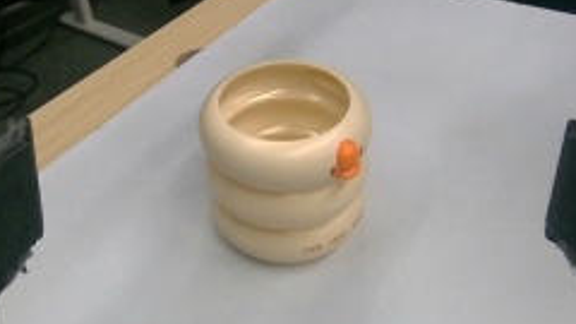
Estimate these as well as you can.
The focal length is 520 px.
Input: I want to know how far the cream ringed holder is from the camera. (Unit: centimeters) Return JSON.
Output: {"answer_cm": 27.8}
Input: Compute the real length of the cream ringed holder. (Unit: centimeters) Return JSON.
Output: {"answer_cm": 12.7}
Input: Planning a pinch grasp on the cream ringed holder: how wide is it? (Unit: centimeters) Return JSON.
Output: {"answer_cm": 8.8}
